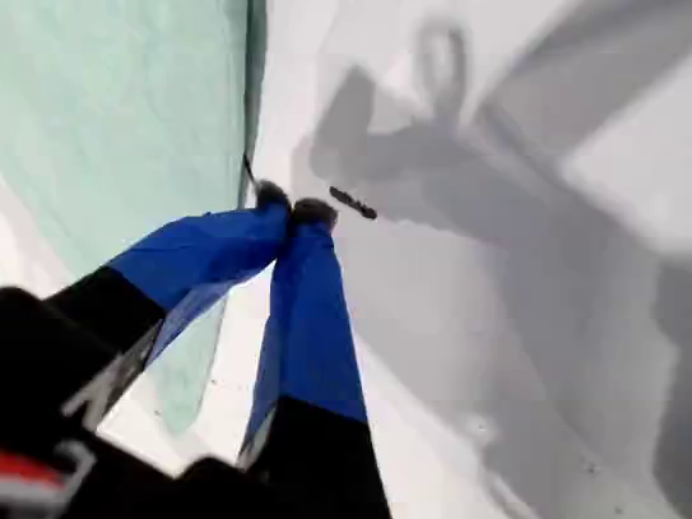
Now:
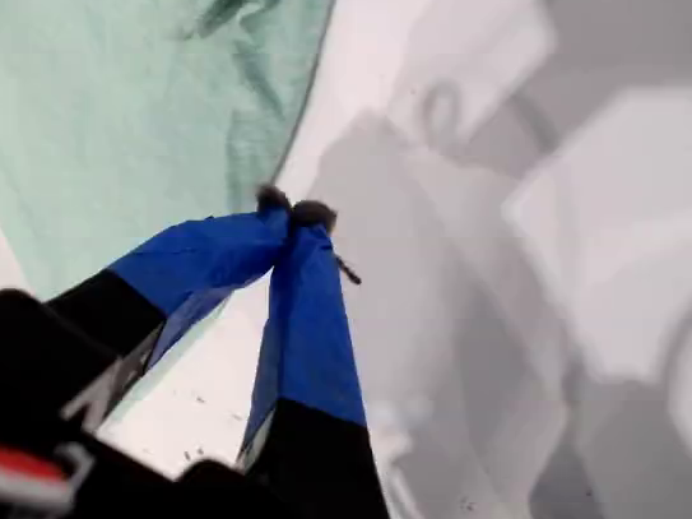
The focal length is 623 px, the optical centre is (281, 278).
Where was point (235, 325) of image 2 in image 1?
[256, 312]
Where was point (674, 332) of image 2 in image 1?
out of view
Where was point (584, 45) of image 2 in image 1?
out of view
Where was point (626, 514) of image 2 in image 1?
out of view
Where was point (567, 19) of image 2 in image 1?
out of view
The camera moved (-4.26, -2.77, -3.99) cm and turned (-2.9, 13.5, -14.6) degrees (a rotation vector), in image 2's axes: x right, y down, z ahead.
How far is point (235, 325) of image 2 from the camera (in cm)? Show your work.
In image 1: (256, 312)
Lens distortion: small
Corrected for the turn = (256, 312) rotated by (2.9, -13.5, 14.6) degrees = (102, 254)
Disparity in x = 102 − 235 = -133 px
Pixels from centre = 102 − 281 = -179 px
Depth = (focal length × move right − pixels from centre × move ahead) / disparity = (623 × (-4.26) − (-179) × (-3.99)) / (-133) = (-2653.98 − 714.21) / (-133) = -3368.19 / (-133) = 25.3 cm
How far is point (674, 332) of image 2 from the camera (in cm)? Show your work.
In image 1: out of view, so can't triangulate
Depth ≈ 15.3 cm
